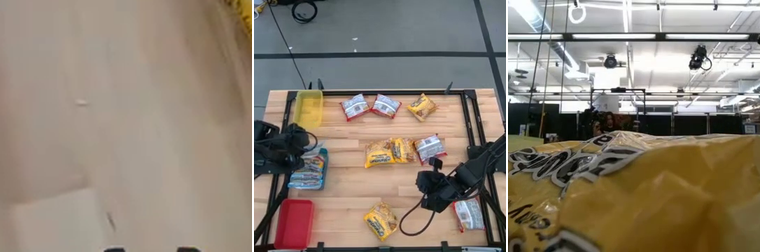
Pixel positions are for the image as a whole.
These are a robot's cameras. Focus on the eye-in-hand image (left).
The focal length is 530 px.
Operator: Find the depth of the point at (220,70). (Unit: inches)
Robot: 11.9 in
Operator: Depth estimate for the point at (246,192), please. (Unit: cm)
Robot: 27.7 cm
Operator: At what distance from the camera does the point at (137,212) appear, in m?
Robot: 0.266 m
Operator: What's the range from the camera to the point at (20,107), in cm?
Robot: 27.9 cm
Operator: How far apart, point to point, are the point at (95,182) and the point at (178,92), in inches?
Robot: 2.7 in
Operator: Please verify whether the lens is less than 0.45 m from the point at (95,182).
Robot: yes
